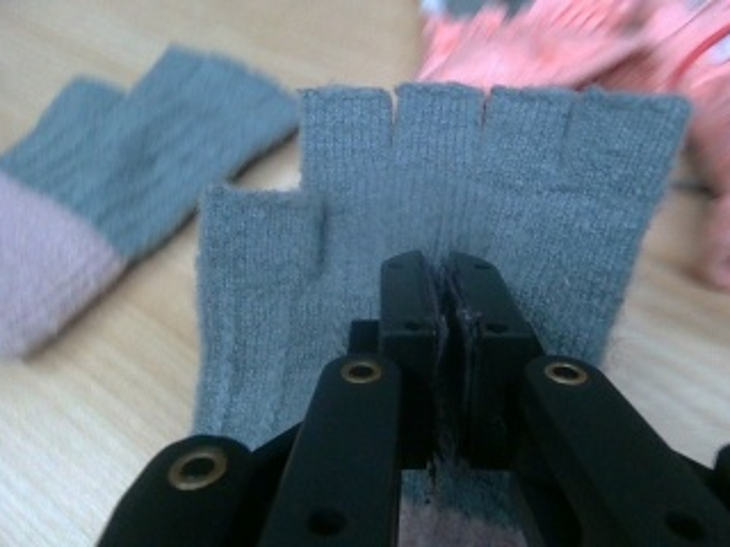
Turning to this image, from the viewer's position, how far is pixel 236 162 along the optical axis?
0.667 feet

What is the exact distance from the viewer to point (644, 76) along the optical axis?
17.3 cm

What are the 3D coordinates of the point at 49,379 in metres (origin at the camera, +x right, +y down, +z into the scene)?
(-0.109, 0.037, 0.174)

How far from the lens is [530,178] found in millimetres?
97

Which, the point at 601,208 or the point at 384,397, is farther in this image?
the point at 601,208

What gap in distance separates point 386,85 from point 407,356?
0.632 ft

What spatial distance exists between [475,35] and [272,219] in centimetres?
13.0

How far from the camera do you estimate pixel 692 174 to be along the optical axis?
19.8cm

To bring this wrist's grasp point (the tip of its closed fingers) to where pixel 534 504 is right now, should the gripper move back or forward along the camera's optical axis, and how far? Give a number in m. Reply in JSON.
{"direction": "back", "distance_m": 0.050}

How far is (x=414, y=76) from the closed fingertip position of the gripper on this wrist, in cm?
16.4

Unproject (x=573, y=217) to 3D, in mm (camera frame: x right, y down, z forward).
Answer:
(41, -11, 96)

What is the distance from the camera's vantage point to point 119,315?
18.5 cm

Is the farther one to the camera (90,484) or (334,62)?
(334,62)

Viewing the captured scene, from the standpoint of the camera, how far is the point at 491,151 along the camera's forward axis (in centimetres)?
9.9

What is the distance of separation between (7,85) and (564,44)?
26.0cm

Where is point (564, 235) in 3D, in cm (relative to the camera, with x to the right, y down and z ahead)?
(4.0, -0.8, 9.7)

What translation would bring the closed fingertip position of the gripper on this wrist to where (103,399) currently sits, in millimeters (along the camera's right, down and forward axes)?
(-101, 34, 58)

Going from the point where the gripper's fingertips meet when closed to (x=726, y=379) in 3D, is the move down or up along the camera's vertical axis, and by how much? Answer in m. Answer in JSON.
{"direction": "down", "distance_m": 0.027}

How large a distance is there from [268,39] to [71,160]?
0.114 metres

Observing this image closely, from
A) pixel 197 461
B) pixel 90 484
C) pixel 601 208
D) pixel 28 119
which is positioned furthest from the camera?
pixel 28 119

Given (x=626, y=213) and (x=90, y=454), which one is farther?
(x=90, y=454)

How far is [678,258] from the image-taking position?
0.181 meters

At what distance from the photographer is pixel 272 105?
0.714ft

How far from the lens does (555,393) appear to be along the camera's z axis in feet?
0.209

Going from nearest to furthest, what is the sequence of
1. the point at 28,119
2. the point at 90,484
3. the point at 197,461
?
the point at 197,461 < the point at 90,484 < the point at 28,119

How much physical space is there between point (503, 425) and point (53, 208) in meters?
0.186
